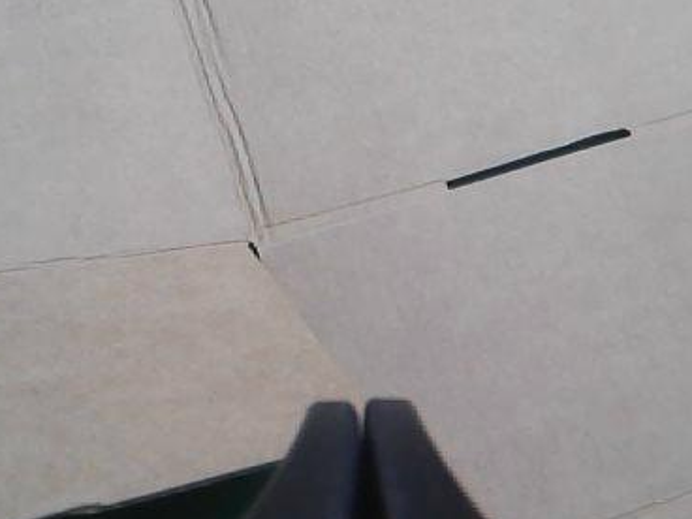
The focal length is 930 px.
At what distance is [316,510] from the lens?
0.089 metres

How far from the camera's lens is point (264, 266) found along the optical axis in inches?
9.86

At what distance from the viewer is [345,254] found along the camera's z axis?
0.826ft

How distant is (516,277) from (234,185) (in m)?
0.082

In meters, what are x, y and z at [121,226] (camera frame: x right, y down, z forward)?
(-0.061, -0.009, 0.256)

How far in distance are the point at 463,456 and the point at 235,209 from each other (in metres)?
0.091

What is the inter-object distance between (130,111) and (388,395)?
114 mm

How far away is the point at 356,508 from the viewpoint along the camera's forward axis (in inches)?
3.83

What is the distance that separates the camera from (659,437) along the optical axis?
229mm

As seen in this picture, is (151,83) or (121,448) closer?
(121,448)

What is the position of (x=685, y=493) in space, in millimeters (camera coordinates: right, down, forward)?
(80, 55, 223)

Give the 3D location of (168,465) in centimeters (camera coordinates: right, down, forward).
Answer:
(-3.6, 4.1, 19.0)

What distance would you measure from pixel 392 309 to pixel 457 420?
3.4 centimetres

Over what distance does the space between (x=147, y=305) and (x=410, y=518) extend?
159 mm

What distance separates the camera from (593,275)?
248 millimetres

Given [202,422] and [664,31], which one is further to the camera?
[664,31]

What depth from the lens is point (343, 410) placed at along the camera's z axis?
11.1cm

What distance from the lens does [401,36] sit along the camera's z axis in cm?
28.4

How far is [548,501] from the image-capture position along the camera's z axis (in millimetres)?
223

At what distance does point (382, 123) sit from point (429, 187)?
0.025 m
